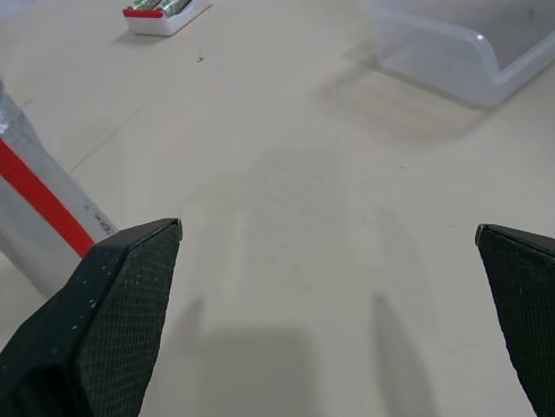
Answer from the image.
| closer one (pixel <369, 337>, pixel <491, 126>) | pixel <369, 337> |
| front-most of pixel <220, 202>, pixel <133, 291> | pixel <133, 291> |
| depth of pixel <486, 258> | 10 centimetres |
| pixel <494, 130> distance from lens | 23 centimetres |
